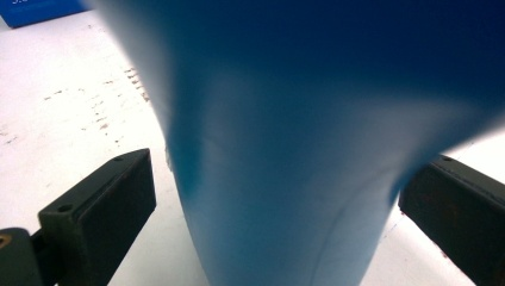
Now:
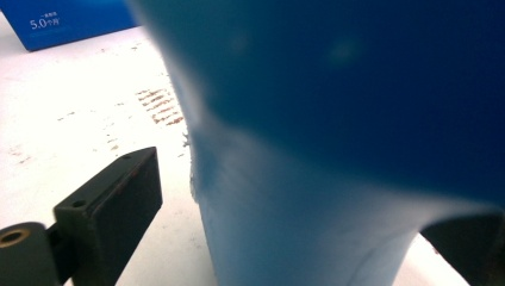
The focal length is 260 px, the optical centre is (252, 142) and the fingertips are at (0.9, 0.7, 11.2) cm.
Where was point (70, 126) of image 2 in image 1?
[58, 106]
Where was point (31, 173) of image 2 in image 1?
[19, 153]
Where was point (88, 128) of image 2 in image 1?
[77, 107]
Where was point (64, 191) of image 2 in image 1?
[53, 170]
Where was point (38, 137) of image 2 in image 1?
[25, 117]
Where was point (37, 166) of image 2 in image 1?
[25, 146]
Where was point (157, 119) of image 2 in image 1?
[148, 97]
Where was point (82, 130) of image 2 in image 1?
[70, 109]
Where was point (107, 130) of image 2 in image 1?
[96, 109]
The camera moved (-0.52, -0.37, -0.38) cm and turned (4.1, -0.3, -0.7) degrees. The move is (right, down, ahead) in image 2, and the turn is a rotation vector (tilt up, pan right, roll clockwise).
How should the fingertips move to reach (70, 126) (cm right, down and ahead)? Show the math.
Same point in image 1: (58, 106)
Lens distortion: small
Corrected for the turn = (58, 106) rotated by (-4.1, 0.3, 0.7) degrees = (62, 123)
Parallax in x = 62 - 70 = -8 px, too small to triangulate
Estimated depth ~ 23.4 cm
Right of the camera = (x - centre x) * depth / focal length = (70 - 252) * 23.4 / 260 = -16.4 cm
Down from the camera = (y - centre y) * depth / focal length = (126 - 142) * 23.4 / 260 = -1.4 cm
From the fingertips = (right, down, depth) - fingertips = (-16.4, -1.4, 23.4) - (0.9, 0.7, 11.2) = (-17.3, -2.1, 12.2) cm
If I closed now, would that point be between the fingertips? no
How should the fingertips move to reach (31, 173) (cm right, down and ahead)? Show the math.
Same point in image 1: (19, 153)
Lens distortion: small
Corrected for the turn = (19, 153) rotated by (-4.1, 0.3, 0.7) degrees = (20, 169)
Parallax in x = 20 - 31 = -11 px
Pixels from centre = 20 - 252 = -232 px
Depth = (focal length * move right - pixels from centre * move ahead) / parallax = (260 * (-0.52) - (-232) * (-0.38)) / (-11) = (-135.2 - 88.16) / (-11) = -223.36 / (-11) = 20.3 cm
Right of the camera = (x - centre x) * depth / focal length = (31 - 252) * 20.3 / 260 = -17.3 cm
Down from the camera = (y - centre y) * depth / focal length = (173 - 142) * 20.3 / 260 = 2.4 cm
From the fingertips = (right, down, depth) - fingertips = (-17.3, 2.4, 20.3) - (0.9, 0.7, 11.2) = (-18.2, 1.7, 9.1) cm
If I closed now, would that point be between the fingertips? no
